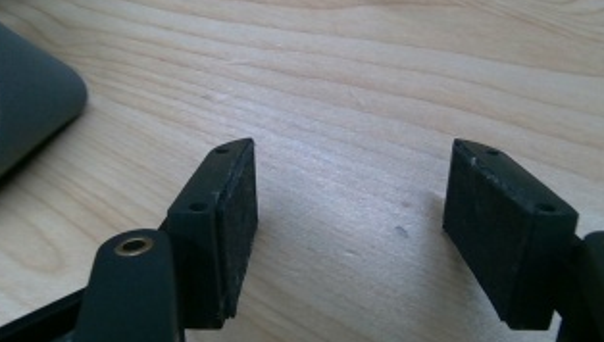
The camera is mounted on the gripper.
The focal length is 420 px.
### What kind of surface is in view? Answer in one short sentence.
It is a light-coloured surface with a wood grain.

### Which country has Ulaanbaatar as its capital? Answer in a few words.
Mongolia

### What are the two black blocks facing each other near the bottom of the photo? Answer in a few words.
The gripper's fingers

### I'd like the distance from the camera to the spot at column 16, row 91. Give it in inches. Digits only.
4

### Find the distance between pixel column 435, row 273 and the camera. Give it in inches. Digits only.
4

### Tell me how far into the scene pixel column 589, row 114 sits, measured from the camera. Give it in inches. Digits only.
5

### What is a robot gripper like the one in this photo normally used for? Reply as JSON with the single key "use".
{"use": "grasping and holding objects"}

